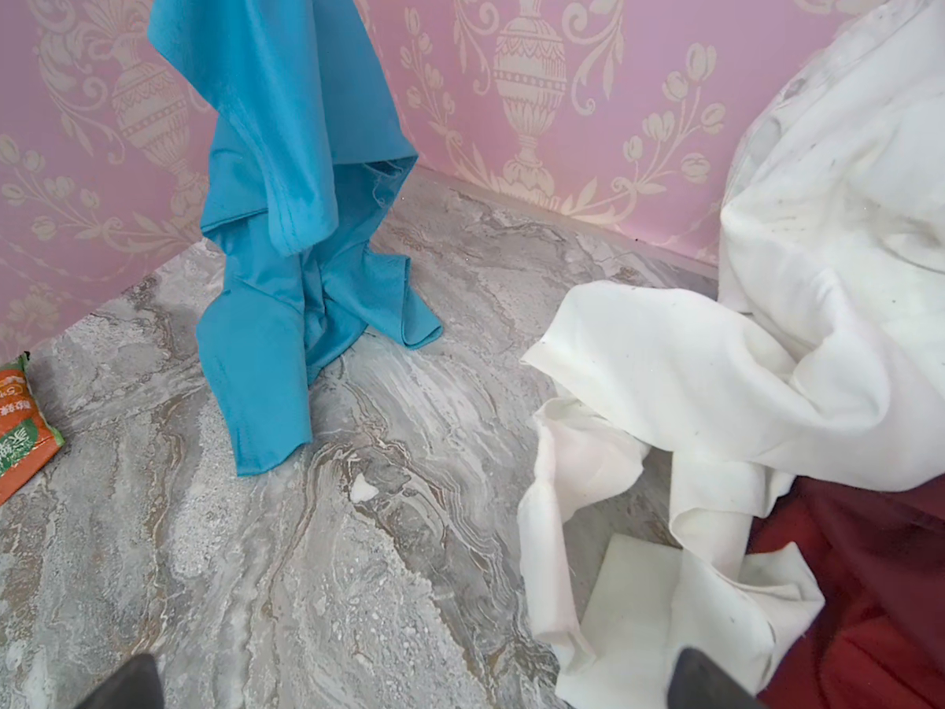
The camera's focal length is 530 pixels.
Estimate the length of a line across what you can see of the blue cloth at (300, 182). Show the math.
Physical size ≈ 15.5 cm
Edges: (208, 197), (411, 165)
Size in the image = √((411 - 208)² + (197 - 165)²) = 206 px
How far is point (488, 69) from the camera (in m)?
0.52
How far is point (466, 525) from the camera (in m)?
0.34
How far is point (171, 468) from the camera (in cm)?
40.6
